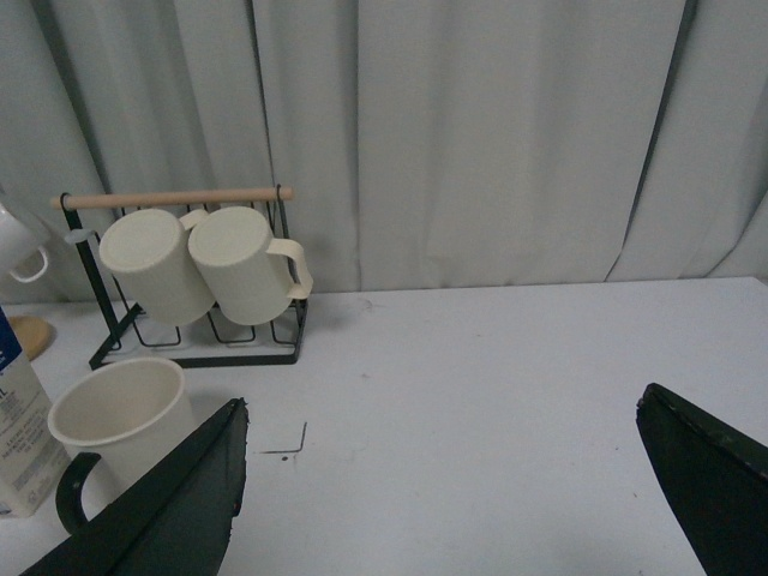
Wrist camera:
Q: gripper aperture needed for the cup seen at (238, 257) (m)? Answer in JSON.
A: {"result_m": 0.087}
